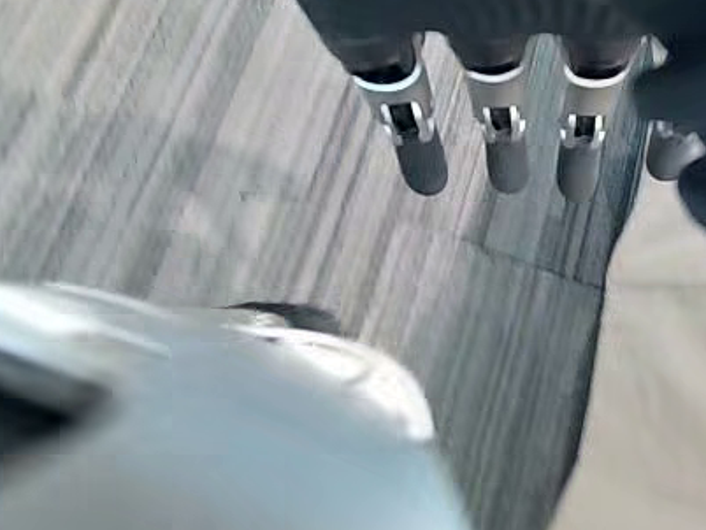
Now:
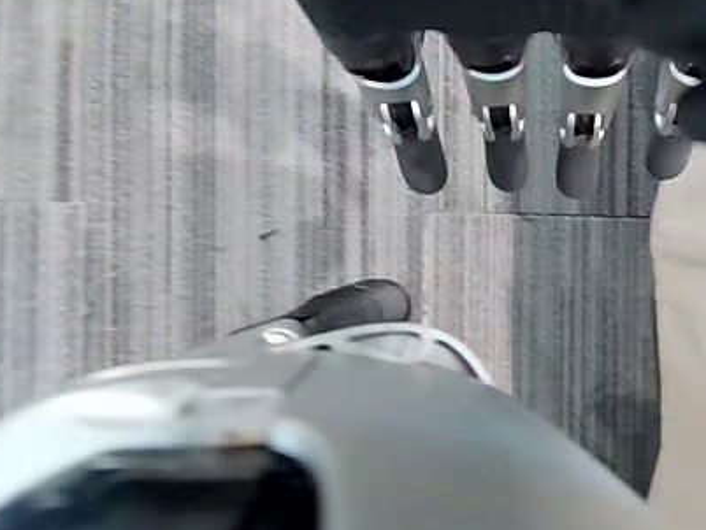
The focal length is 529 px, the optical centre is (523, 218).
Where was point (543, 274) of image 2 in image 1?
[490, 307]
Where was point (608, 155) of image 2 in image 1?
[568, 218]
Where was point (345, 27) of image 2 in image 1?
on the gripper
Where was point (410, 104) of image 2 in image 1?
on the gripper
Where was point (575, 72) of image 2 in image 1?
on the gripper
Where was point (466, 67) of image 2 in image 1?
on the gripper
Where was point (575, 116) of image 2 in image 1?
on the gripper
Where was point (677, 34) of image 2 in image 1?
on the gripper
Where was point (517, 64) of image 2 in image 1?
on the gripper
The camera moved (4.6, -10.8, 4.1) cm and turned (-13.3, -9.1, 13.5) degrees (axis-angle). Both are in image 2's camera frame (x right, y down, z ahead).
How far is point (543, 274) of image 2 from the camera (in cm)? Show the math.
Match in image 1: (490, 307)
Lens distortion: small
Corrected for the turn = (490, 307) rotated by (13.3, 9.1, -13.5) degrees = (581, 180)
Parallax in y = 180 - 274 = -94 px
Pixels from centre = 180 - 218 = -38 px
Depth = (focal length · move down - pixels from centre · move ahead) / parallax = (529 · (-10.8) - (-38) · 4.1) / (-94) = (-5713.2 - (-155.8)) / (-94) = -5557.4 / (-94) = 59.1 cm
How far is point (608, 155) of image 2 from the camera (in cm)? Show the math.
Match in image 1: (568, 218)
Lens distortion: small
Corrected for the turn = (568, 218) rotated by (13.3, 9.1, -13.5) degrees = (640, 71)
Parallax in y = 71 - 155 = -84 px
Pixels from centre = 71 - 218 = -147 px
Depth = (focal length · move down - pixels from centre · move ahead) / parallax = (529 · (-10.8) - (-147) · 4.1) / (-84) = (-5713.2 - (-602.7)) / (-84) = -5110.5 / (-84) = 60.8 cm
